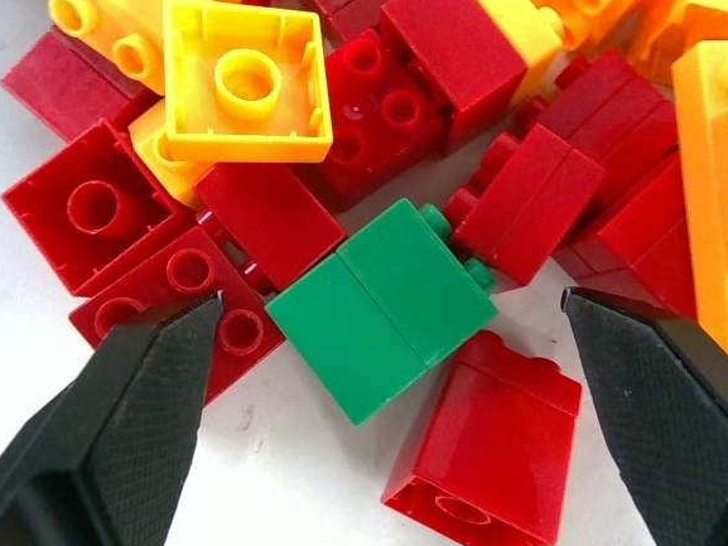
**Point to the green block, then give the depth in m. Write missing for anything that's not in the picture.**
[381, 305], 0.101 m

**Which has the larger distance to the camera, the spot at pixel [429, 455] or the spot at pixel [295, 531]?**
spot at pixel [295, 531]

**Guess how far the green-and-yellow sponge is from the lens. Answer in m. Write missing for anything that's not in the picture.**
missing

